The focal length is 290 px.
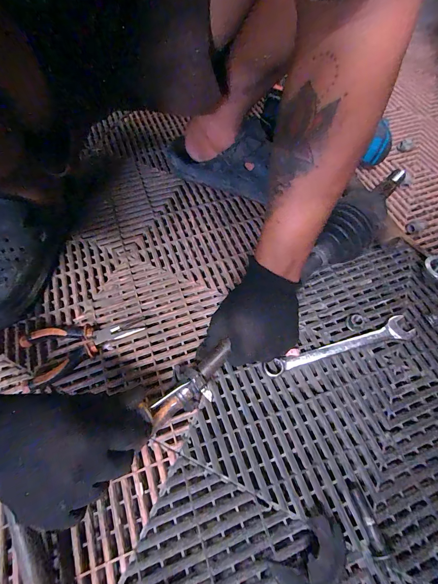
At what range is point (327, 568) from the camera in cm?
25.4

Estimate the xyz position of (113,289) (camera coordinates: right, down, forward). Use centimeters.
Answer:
(-15.3, -0.3, 41.8)

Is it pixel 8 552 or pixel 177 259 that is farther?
pixel 177 259

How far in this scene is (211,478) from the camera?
303 millimetres

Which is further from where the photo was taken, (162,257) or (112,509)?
(162,257)

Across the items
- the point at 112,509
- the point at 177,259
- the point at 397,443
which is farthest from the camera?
the point at 177,259

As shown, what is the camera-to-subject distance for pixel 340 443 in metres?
0.316

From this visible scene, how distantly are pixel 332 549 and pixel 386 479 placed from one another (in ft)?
0.301

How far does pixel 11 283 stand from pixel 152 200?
0.828 feet

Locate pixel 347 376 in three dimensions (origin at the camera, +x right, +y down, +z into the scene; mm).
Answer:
(158, 104, 354)

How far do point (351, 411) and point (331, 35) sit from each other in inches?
13.67

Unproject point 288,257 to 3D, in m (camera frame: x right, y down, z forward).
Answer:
(0.071, -0.035, 0.292)

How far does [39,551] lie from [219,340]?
0.249 meters

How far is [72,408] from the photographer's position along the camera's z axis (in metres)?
0.245

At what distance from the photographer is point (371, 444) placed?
12.47 inches

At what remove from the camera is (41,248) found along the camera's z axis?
40.1 centimetres

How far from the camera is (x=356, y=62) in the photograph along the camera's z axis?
188 mm

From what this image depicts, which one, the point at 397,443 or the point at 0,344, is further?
the point at 0,344

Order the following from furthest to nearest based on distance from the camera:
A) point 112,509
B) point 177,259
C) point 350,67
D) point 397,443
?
point 177,259, point 397,443, point 112,509, point 350,67

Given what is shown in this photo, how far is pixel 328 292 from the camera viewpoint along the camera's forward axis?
0.421 m

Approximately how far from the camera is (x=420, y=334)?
38.0cm

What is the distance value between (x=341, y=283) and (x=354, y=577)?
0.324m

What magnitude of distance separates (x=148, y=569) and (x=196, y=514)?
2.33 inches
